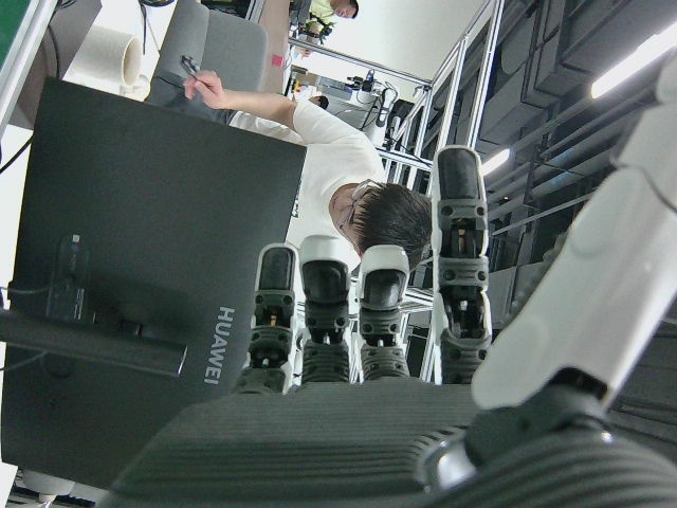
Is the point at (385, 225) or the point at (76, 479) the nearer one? the point at (76, 479)
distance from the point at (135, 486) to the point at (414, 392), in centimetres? 5.8 cm
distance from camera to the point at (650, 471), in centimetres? 6.6 cm
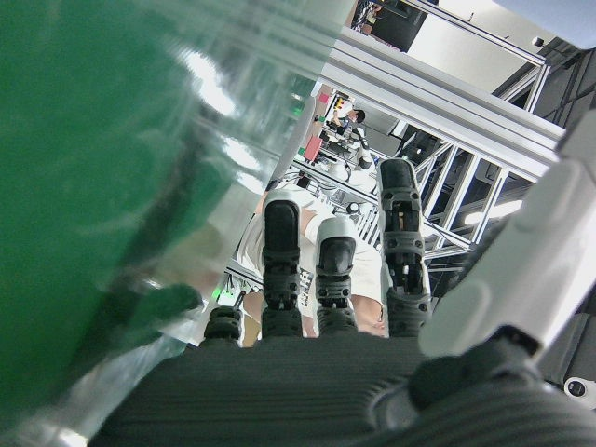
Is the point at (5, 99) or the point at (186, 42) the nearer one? the point at (5, 99)
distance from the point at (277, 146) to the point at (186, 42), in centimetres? 15.5 cm
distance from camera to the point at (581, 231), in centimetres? 7.5 cm
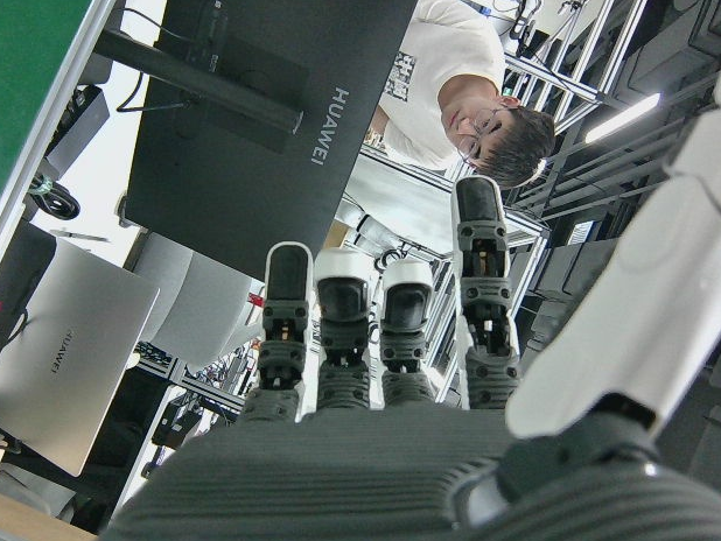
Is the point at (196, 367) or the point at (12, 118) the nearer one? the point at (12, 118)
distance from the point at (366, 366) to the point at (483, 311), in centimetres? 5.1 cm
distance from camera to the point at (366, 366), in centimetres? 20.7 cm
